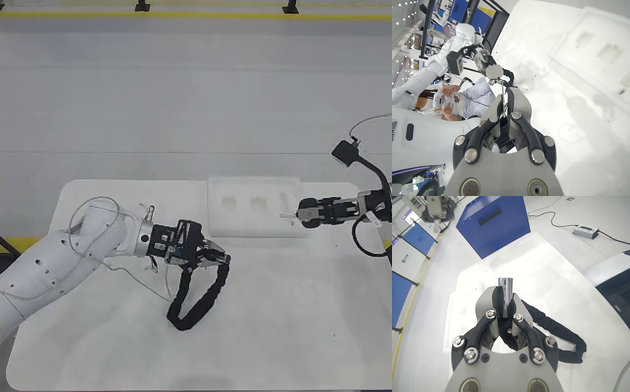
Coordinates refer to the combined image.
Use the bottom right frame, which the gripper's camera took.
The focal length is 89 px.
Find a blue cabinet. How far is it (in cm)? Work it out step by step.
Position in the image: (495, 223)
Endpoints: (463, 237), (524, 203)
Apparent size = sqrt((524 - 463)**2 + (237 - 203)**2) = 70 px
True size ~ 40.4 cm
Depth = focal length * true size / apparent size = 89 * 40.4 / 70 = 51.4 cm
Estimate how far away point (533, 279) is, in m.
0.37
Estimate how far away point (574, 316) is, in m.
0.25
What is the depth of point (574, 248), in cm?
106.7
